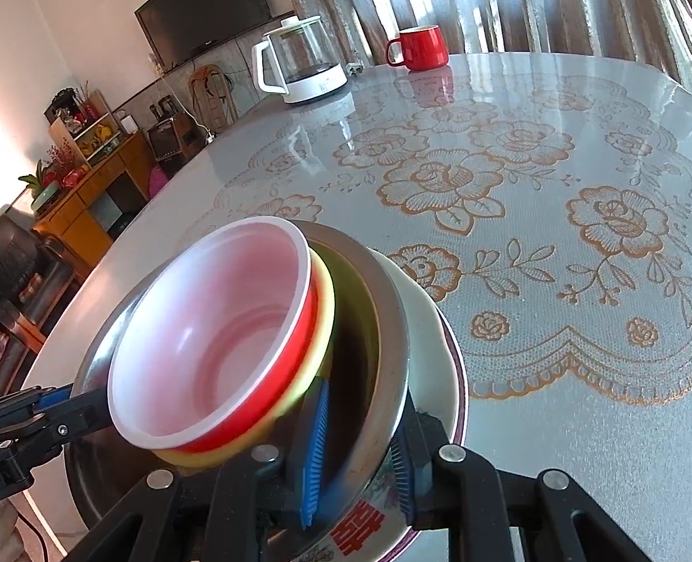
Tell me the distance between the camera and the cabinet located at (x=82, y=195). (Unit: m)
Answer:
Approx. 1.998 m.
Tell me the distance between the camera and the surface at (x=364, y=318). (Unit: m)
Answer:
Approx. 0.126 m.
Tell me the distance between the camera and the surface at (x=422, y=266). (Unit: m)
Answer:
Approx. 0.223 m.
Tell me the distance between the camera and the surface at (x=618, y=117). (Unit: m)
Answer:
Approx. 0.289 m.
